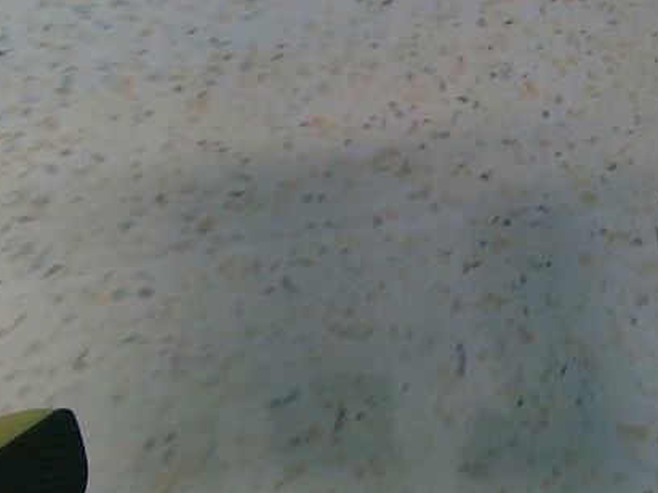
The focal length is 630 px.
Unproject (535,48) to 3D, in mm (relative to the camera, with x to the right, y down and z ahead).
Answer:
(62, -59, 179)

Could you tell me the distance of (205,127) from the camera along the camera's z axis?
0.568 ft

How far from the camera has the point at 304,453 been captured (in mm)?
151

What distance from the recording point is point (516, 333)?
0.158 meters

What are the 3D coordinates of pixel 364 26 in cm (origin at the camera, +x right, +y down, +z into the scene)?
(1.1, -6.5, 18.1)

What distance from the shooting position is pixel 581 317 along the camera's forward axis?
0.158m

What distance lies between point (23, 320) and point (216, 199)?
5.5cm

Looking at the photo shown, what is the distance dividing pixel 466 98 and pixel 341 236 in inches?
2.14

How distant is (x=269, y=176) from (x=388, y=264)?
0.130ft

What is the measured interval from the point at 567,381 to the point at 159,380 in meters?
0.100

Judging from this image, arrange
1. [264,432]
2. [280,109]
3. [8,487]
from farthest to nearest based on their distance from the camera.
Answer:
[280,109]
[264,432]
[8,487]

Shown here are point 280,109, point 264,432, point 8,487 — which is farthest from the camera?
point 280,109

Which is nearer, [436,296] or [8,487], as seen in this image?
[8,487]

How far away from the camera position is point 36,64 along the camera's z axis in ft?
0.585

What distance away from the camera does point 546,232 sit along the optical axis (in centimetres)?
16.4

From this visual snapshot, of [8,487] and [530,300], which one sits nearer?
[8,487]

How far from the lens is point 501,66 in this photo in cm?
17.8

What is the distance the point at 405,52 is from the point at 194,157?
0.221 feet

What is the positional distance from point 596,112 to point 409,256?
0.071 metres

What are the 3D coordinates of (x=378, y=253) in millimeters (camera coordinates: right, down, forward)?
(13, 2, 163)

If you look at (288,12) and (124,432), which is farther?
(288,12)

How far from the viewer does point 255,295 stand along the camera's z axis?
0.161 m

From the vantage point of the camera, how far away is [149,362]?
0.157 metres
